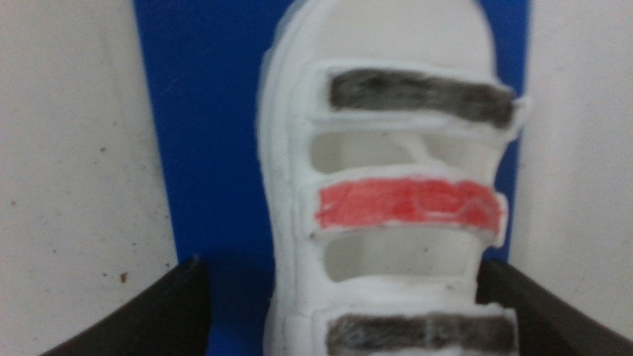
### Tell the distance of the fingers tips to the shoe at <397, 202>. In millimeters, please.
40 mm

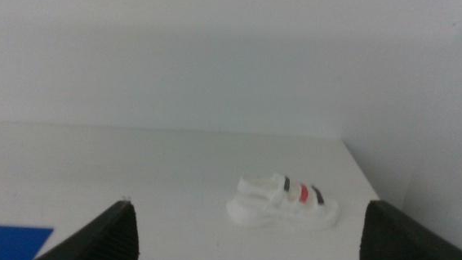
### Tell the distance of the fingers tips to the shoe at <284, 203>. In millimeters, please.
293 mm

